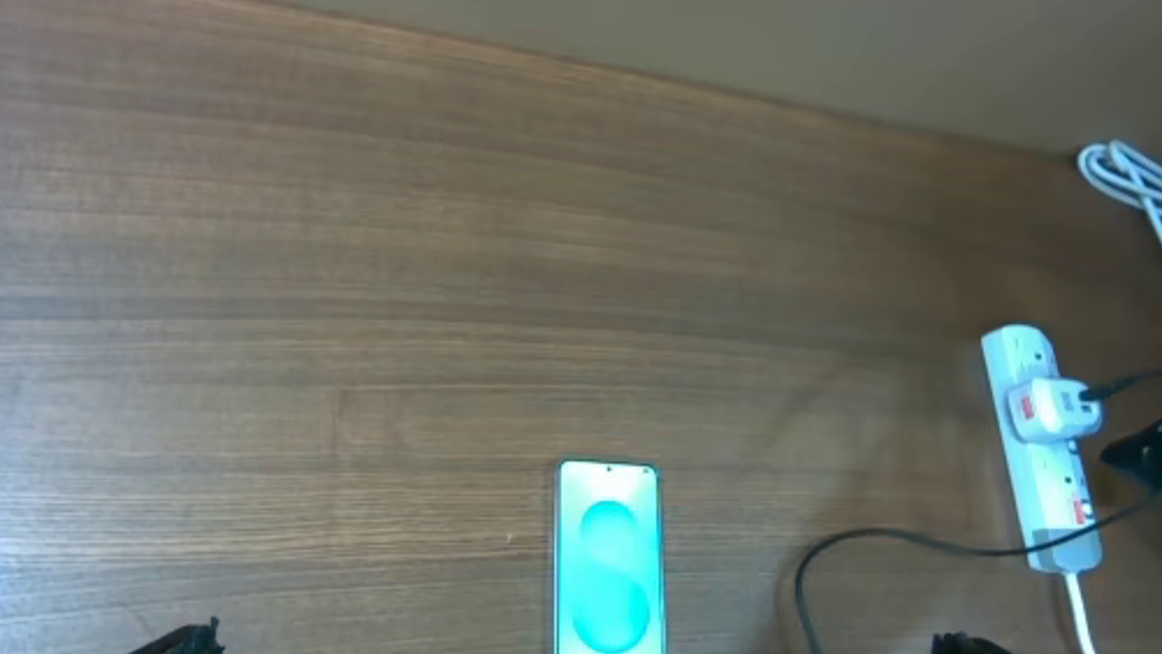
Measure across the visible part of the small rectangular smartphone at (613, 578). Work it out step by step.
Real span ≈ 7.0 cm
Edge pixels: (556, 580), (662, 577)
Apparent span = sqrt((662 - 556)^2 + (580 - 577)^2) = 106 px
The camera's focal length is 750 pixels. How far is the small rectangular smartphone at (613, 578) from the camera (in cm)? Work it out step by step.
Distance = focal length * real span / apparent span = 750 * 7.0 / 106 = 49.5 cm
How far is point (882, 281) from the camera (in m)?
0.64
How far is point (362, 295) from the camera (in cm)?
48.2
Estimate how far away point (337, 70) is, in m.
0.53
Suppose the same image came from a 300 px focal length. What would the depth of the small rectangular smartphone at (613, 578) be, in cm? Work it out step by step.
Distance = focal length * real span / apparent span = 300 * 7.0 / 106 = 19.8 cm
